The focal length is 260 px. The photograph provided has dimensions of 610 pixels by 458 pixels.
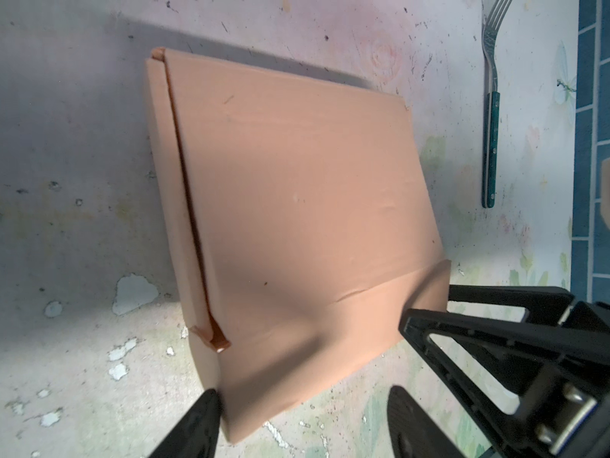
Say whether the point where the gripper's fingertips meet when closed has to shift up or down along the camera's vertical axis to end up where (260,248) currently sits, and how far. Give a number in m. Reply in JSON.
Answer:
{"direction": "up", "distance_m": 0.050}

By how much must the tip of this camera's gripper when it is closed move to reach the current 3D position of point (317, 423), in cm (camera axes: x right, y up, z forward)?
(1.1, -8.1, 9.7)

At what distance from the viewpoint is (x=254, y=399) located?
0.093m

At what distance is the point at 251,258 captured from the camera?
100mm

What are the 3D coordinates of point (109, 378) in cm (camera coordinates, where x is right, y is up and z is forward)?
(-10.1, -7.2, 12.6)

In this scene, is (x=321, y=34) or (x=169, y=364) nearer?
(x=169, y=364)

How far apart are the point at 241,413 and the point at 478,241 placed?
1.028ft

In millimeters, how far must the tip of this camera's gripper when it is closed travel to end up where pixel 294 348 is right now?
18

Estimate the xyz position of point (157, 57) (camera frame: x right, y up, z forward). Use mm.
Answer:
(-56, 60, 103)

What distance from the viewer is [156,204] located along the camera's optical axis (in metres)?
0.140

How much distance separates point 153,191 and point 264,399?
4.44 inches

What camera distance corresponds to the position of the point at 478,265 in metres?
0.301

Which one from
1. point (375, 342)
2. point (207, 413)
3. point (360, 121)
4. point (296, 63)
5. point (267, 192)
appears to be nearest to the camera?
point (207, 413)

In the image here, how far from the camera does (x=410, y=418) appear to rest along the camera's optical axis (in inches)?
2.77

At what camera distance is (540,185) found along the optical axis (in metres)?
0.382

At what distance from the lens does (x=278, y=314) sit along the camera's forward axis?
10.0 cm

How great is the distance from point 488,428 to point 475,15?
0.362 meters

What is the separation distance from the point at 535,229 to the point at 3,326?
21.31 inches

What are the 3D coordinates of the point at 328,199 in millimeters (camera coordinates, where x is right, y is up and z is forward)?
(11, 13, 128)

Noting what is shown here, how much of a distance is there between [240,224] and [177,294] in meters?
0.072

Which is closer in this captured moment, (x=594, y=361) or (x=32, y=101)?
(x=594, y=361)

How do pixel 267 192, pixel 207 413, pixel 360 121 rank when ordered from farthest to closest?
pixel 360 121, pixel 267 192, pixel 207 413

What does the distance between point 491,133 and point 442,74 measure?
0.089 m

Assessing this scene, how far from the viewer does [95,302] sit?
0.125 meters

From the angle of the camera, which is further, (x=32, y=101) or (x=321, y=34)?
(x=321, y=34)

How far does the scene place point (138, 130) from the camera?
0.452ft

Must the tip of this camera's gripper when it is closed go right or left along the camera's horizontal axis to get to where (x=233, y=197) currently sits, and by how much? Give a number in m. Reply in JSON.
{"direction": "left", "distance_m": 0.027}
